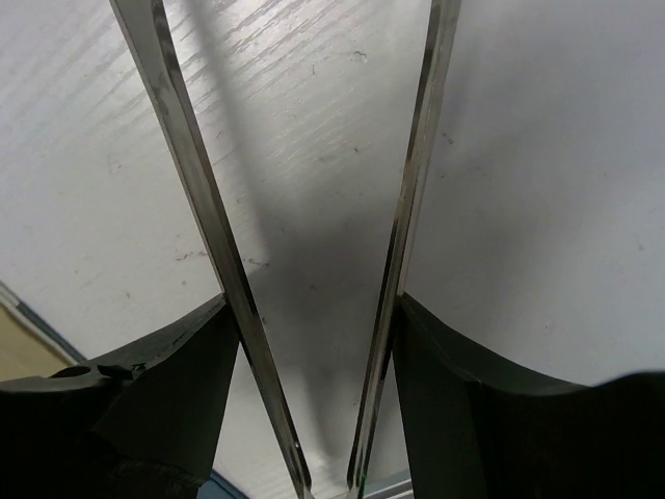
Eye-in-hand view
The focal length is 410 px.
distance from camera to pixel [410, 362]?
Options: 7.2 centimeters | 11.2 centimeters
11.2 centimeters

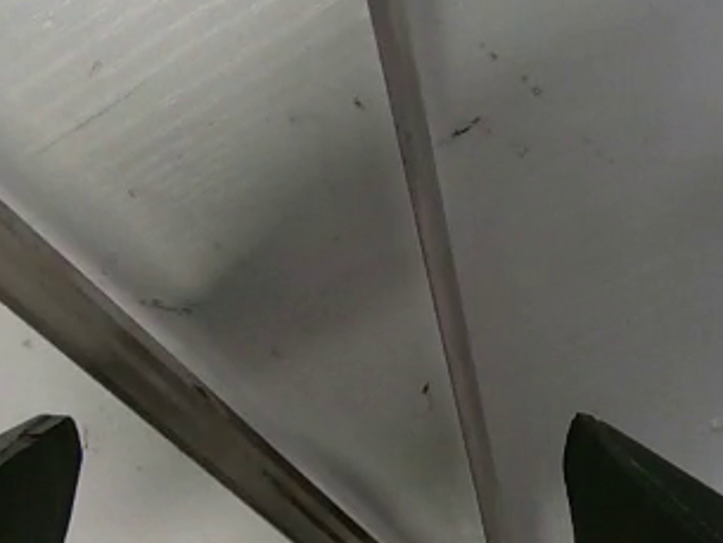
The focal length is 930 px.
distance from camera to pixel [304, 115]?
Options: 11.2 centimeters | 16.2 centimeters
16.2 centimeters

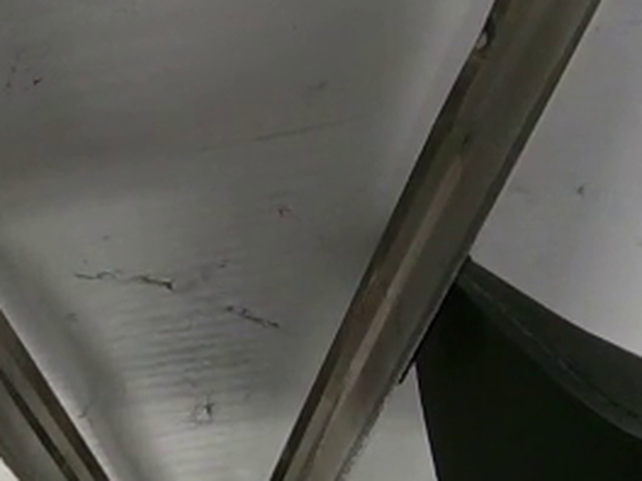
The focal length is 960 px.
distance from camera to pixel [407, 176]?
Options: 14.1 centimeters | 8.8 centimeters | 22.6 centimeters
14.1 centimeters

